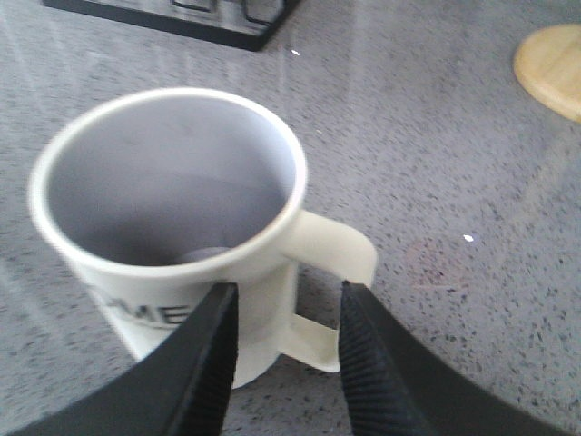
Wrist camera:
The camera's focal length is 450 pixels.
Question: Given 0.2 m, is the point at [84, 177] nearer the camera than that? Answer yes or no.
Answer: Yes

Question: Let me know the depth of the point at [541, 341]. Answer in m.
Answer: 0.207 m

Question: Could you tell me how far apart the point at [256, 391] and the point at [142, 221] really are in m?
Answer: 0.087 m

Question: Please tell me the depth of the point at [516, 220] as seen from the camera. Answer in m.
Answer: 0.255 m

